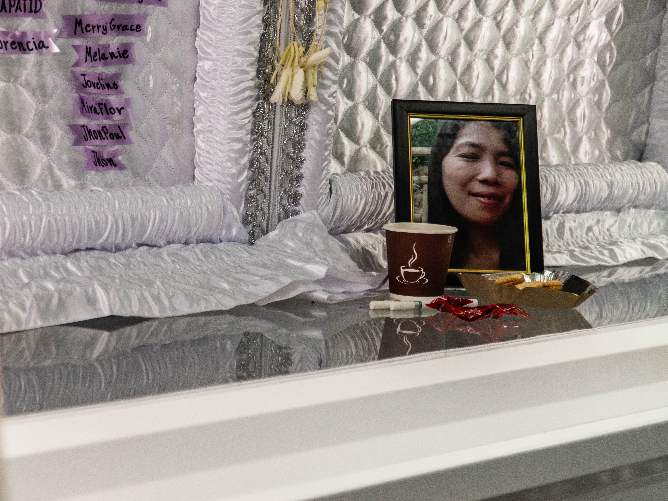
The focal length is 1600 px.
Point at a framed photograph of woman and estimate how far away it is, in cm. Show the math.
Position in the image: (472, 180)
Edges: (422, 101), (530, 272)
Span in pixels = √((530 − 422)² + (272 − 101)²) = 202 px
Actual span ≈ 23.2 cm
Distance from the camera = focal length × actual span ÷ span in pixels = 1600 × 23.2 ÷ 202 = 183.8 cm
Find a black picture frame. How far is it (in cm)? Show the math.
Position in the image: (470, 114)
Edges: (391, 101), (541, 224)
Span in pixels = √((541 − 391)² + (224 − 101)²) = 194 px
Actual span ≈ 22.2 cm
Distance from the camera = focal length × actual span ÷ span in pixels = 1600 × 22.2 ÷ 194 = 183.1 cm
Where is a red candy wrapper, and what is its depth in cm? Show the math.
Position in the image: (474, 311)
Edges: (425, 304), (528, 314)
Span in pixels = √((528 − 425)² + (314 − 304)²) = 103 px
Actual span ≈ 10.2 cm
Distance from the camera = focal length × actual span ÷ span in pixels = 1600 × 10.2 ÷ 103 = 158.4 cm
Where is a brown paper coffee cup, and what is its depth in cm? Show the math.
Position in the image: (417, 259)
Edges: (413, 300), (422, 223)
Span in pixels = √((422 − 413)² + (300 − 223)²) = 78 px
Actual span ≈ 8.3 cm
Distance from the camera = focal length × actual span ÷ span in pixels = 1600 × 8.3 ÷ 78 = 170.3 cm
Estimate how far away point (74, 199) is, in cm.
173.0
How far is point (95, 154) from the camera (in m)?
1.784
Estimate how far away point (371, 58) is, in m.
1.964
